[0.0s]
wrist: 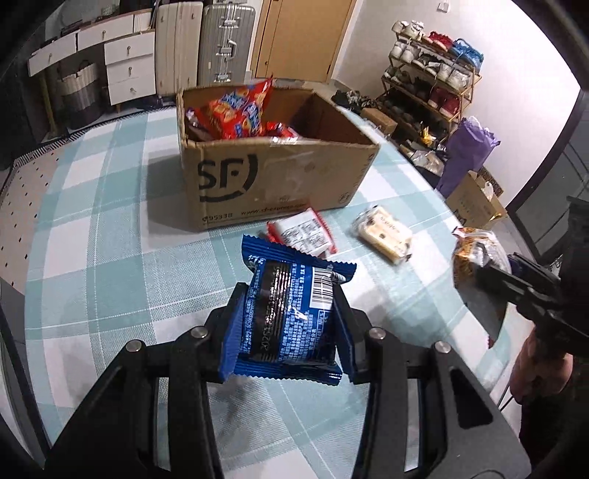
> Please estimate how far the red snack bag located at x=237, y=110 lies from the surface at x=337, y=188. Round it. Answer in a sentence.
A string stretched from the red snack bag located at x=237, y=110 to the surface at x=337, y=188 would measure 0.16m.
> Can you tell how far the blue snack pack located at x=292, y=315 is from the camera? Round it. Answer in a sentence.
From the lens, the blue snack pack located at x=292, y=315 is about 0.10m away.
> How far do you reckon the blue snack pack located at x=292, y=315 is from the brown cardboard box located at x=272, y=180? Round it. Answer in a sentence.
The actual distance between the blue snack pack located at x=292, y=315 and the brown cardboard box located at x=272, y=180 is close to 0.17m.
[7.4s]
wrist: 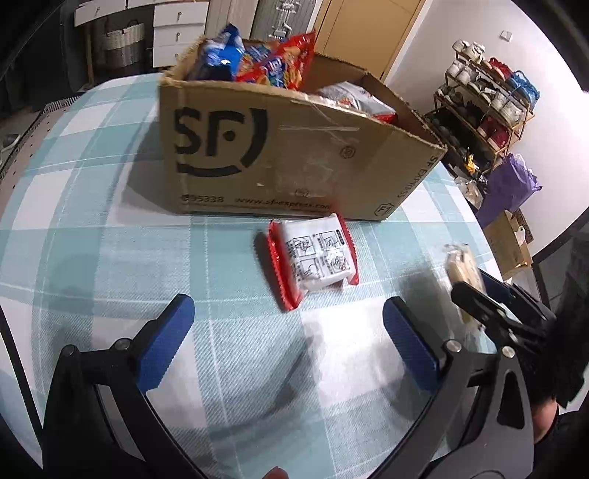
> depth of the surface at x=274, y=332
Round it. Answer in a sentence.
The range from the camera to the surface at x=274, y=332 is 0.16m.
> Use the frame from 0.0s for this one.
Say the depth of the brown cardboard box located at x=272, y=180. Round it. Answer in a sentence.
The distance from the camera to the brown cardboard box located at x=272, y=180 is 0.24m.
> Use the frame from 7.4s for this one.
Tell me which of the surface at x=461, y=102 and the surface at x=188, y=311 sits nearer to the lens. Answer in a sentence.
When the surface at x=461, y=102 and the surface at x=188, y=311 are compared by distance to the camera, the closer is the surface at x=188, y=311.
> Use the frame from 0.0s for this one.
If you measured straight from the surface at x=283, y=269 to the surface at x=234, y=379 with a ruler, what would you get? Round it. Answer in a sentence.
Between the surface at x=283, y=269 and the surface at x=234, y=379, the distance is 0.15m.
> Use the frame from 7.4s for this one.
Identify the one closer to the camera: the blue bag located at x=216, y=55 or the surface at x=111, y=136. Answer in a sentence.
Of the blue bag located at x=216, y=55 and the surface at x=111, y=136, the shallower in depth is the blue bag located at x=216, y=55.
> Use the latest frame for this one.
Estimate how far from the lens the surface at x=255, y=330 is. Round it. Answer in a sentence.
Along the camera's viewing axis, the surface at x=255, y=330 is 0.15m out.
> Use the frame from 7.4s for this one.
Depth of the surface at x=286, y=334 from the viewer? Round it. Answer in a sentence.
The estimated depth of the surface at x=286, y=334 from the camera is 0.16m.
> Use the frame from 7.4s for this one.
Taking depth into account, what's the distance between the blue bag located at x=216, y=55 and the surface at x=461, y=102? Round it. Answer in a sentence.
A straight line from the blue bag located at x=216, y=55 to the surface at x=461, y=102 would be 1.97m long.
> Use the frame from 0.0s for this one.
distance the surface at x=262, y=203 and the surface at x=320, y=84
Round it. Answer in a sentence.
The distance separating the surface at x=262, y=203 and the surface at x=320, y=84 is roughly 2.74m.
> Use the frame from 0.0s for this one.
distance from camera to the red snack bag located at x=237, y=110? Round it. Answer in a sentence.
The red snack bag located at x=237, y=110 is at a depth of 0.23m.
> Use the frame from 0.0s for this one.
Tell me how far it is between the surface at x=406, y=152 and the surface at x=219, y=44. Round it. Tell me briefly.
The surface at x=406, y=152 and the surface at x=219, y=44 are 1.60m apart.
